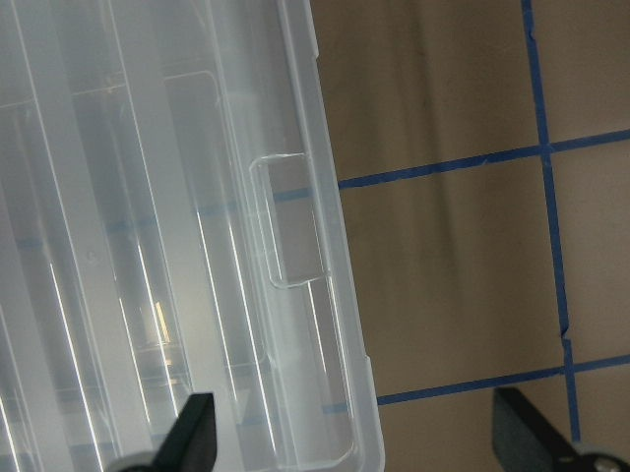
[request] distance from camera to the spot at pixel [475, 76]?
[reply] Approximately 456mm
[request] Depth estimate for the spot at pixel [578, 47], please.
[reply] Approximately 451mm
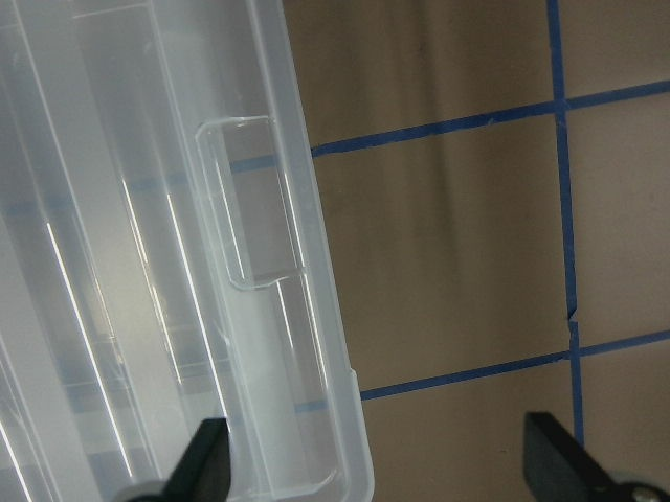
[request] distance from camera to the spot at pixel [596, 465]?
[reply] Approximately 114mm
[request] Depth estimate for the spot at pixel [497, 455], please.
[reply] Approximately 508mm
